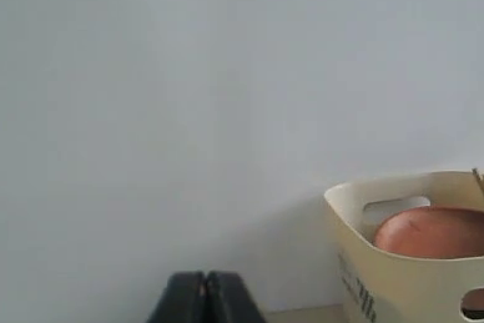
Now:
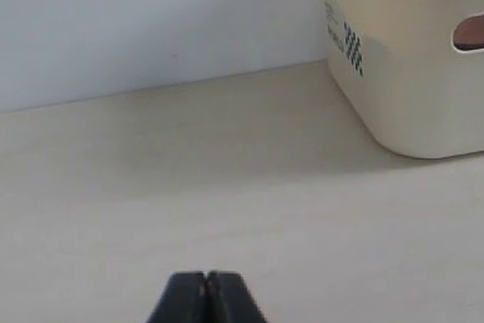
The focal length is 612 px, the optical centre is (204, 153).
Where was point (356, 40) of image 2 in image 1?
[369, 297]
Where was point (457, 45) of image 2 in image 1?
[466, 313]
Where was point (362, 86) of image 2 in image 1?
out of view
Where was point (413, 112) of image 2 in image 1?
out of view
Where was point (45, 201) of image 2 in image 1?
out of view
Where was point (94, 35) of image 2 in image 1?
[119, 273]
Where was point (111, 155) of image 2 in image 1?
out of view
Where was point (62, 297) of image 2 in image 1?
out of view
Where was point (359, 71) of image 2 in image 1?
out of view
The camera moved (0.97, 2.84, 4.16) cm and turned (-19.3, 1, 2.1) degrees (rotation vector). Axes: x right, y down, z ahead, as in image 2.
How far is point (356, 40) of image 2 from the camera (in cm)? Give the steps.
Same point in image 1: (369, 297)
Lens distortion: small
With the camera's turn undone = (369, 297) rotated by (19.3, -1, -2.1) degrees = (356, 82)
Parallax in y = 82 - 40 = 42 px
Pixels from centre = 82 - 153 = -71 px
Depth = (focal length * move down - pixels from centre * move ahead) / parallax = (612 * 2.84 - (-71) * 4.16) / 42 = (1738.08 - (-295.36)) / 42 = 2033.44 / 42 = 48.4 cm
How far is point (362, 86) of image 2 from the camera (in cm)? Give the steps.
Same point in image 1: out of view, so can't triangulate
Depth: about 50.6 cm
